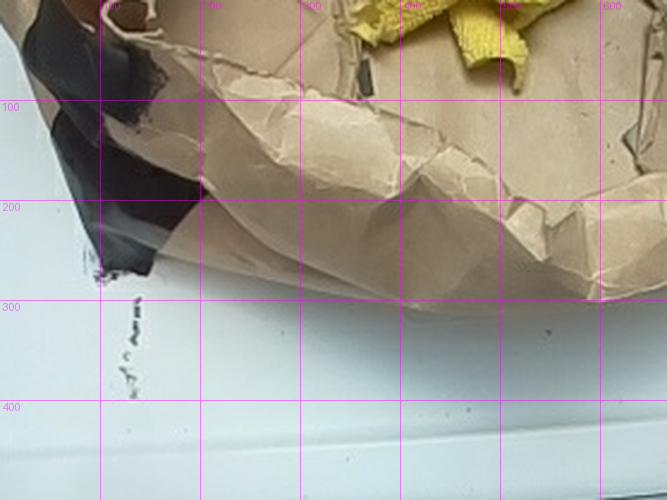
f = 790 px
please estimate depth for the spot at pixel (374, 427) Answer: The camera is 283mm from the spot at pixel (374, 427).
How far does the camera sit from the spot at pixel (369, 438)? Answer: 282mm.
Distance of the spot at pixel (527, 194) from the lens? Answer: Approximately 289mm.
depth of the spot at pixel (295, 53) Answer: 301mm, roughly.
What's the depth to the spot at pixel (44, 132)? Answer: Approximately 310mm.
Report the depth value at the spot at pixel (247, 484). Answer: Looks like 283mm.
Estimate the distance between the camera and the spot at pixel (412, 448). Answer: Its depth is about 280mm.
